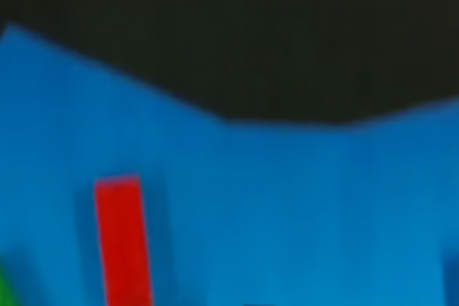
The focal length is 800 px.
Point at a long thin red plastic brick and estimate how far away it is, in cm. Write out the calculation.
Position in the image: (118, 194)
Endpoints: (102, 251), (146, 246)
Span in the image = √((146 − 102)² + (251 − 246)²) = 44 px
Actual span ≈ 1.6 cm
Distance from the camera = focal length × actual span ÷ span in the image = 800 × 1.6 ÷ 44 = 29.1 cm
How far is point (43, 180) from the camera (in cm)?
28.9
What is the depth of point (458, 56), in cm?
30.1
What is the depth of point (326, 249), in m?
0.298
